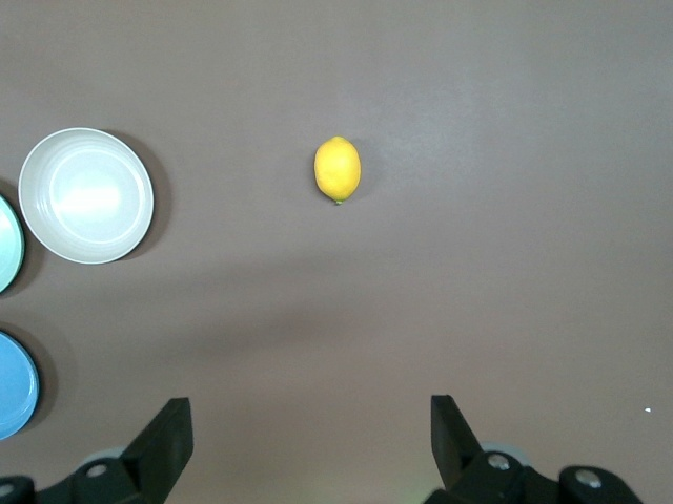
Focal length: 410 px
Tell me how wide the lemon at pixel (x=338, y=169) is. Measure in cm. 6.5 centimetres
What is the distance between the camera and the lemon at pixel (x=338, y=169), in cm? 54.8 centimetres
